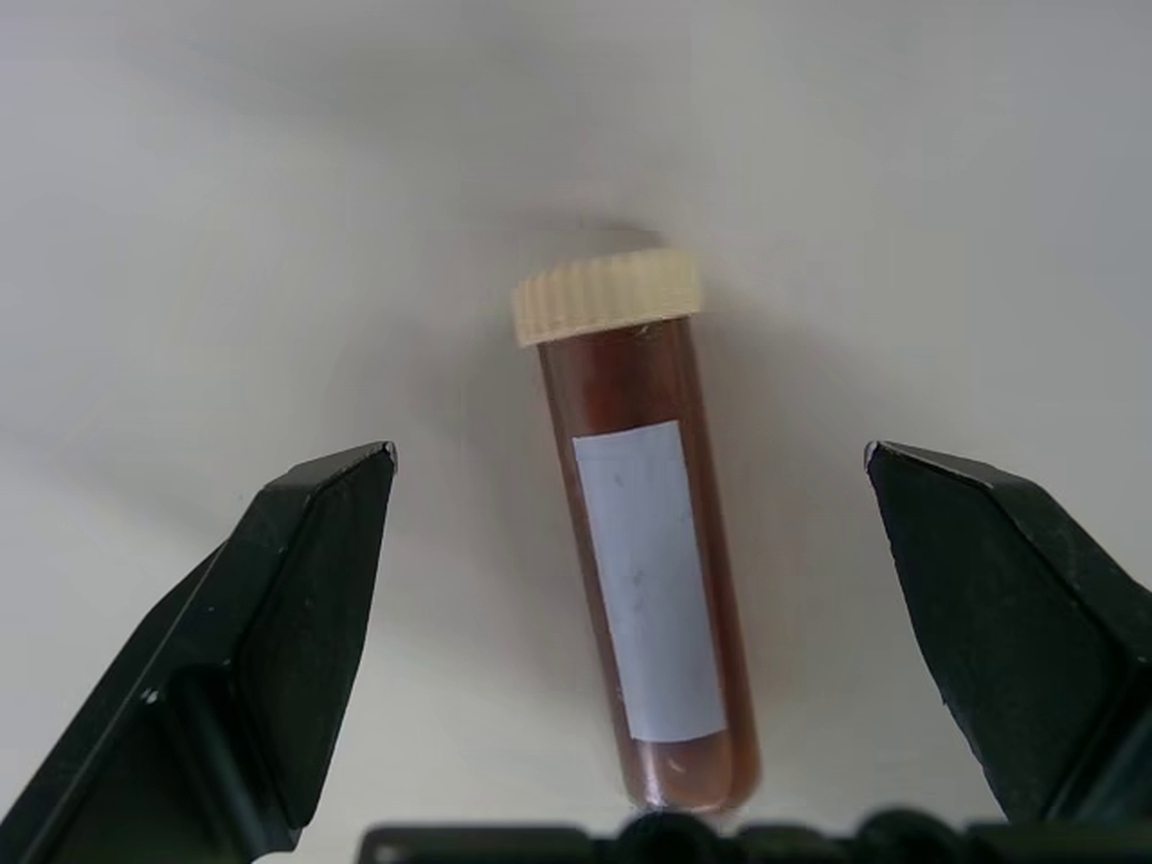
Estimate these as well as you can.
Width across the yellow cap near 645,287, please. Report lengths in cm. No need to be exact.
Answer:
Approx. 1 centimetre
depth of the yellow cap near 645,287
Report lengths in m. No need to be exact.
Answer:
Approx. 0.11 metres
